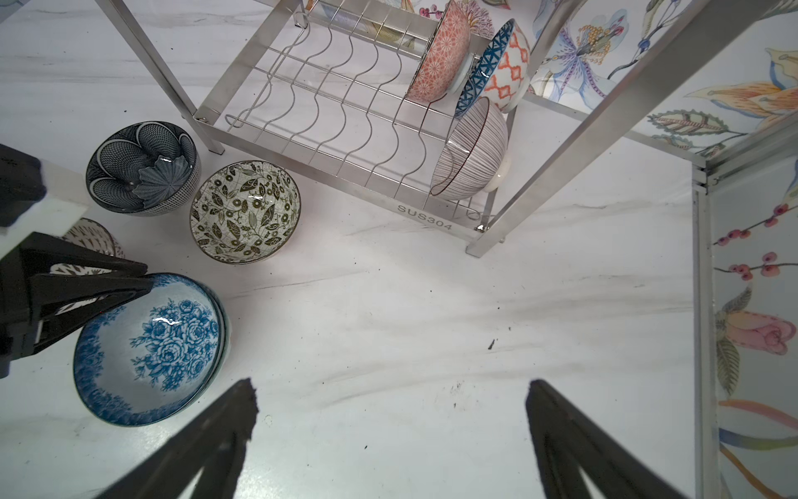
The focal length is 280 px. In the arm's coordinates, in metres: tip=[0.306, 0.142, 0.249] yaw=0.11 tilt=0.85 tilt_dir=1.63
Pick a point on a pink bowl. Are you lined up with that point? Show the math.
Pink bowl: at (447, 49)
Going straight down, the gripper lands at: (373, 367)
Gap right in the picture ≈ 0.079 m
Gap up in the picture ≈ 0.319 m
Picture right, in the arm's axes = (cos(yaw), sin(yaw)) = (cos(0.11), sin(0.11)) = (0.994, 0.110)
Picture up, in the arm's axes = (-sin(yaw), cos(yaw)) = (-0.110, 0.994)
Move = gap right × picture right + gap up × picture up = 0.079 × (0.994, 0.110) + 0.319 × (-0.110, 0.994) = (0.043, 0.326) m
Goal = tip + move = (0.306, 0.142) + (0.043, 0.326) = (0.349, 0.468) m
Distance to move = √(0.043² + 0.326²) = 0.329 m
Lined up (within 0.02 m)? 0.329 ≥ 0.02, so no
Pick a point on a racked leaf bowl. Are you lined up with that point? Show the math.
Racked leaf bowl: at (247, 205)
Going straight down, the gripper lands at: (373, 367)
Gap right in the picture ≈ -0.162 m
Gap up in the picture ≈ 0.179 m
Picture right, in the arm's axes = (cos(yaw), sin(yaw)) = (cos(0.11), sin(0.11)) = (0.994, 0.110)
Picture up, in the arm's axes = (-sin(yaw), cos(yaw)) = (-0.110, 0.994)
Move = gap right × picture right + gap up × picture up = -0.162 × (0.994, 0.110) + 0.179 × (-0.110, 0.994) = (-0.181, 0.160) m
Goal = tip + move = (0.306, 0.142) + (-0.181, 0.160) = (0.125, 0.302) m
Distance to move = √((-0.181)² + 0.160²) = 0.242 m
Lined up (within 0.02 m)? 0.242 ≥ 0.02, so no
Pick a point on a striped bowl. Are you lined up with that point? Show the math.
Striped bowl: at (475, 148)
Going straight down, the gripper lands at: (373, 367)
Gap right in the picture ≈ 0.092 m
Gap up in the picture ≈ 0.183 m
Picture right, in the arm's axes = (cos(yaw), sin(yaw)) = (cos(0.11), sin(0.11)) = (0.994, 0.110)
Picture up, in the arm's axes = (-sin(yaw), cos(yaw)) = (-0.110, 0.994)
Move = gap right × picture right + gap up × picture up = 0.092 × (0.994, 0.110) + 0.183 × (-0.110, 0.994) = (0.071, 0.192) m
Goal = tip + move = (0.306, 0.142) + (0.071, 0.192) = (0.377, 0.334) m
Distance to move = √(0.071² + 0.192²) = 0.205 m
Lined up (within 0.02 m)? 0.205 ≥ 0.02, so no
